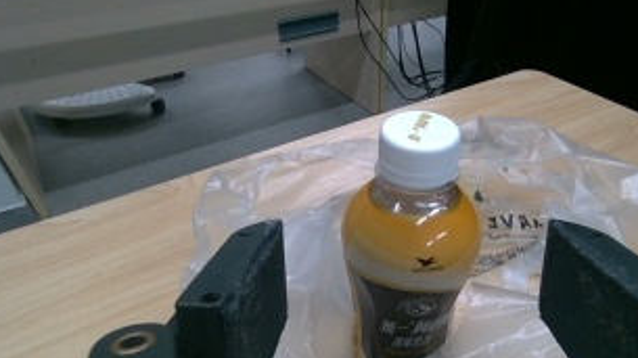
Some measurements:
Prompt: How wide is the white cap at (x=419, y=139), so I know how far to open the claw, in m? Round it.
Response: 0.03 meters.

